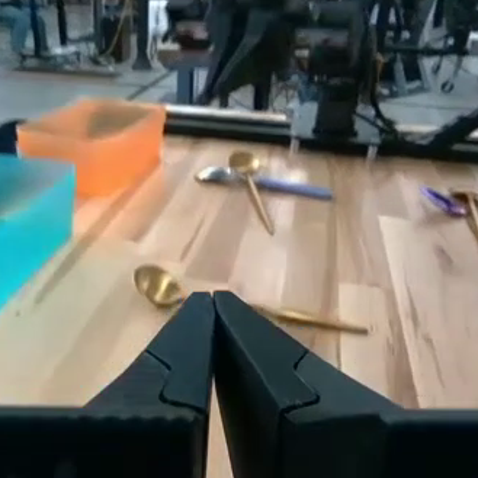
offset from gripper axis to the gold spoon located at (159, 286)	left by 22 millimeters, down by 108 millimeters
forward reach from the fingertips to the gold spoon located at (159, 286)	230 millimeters
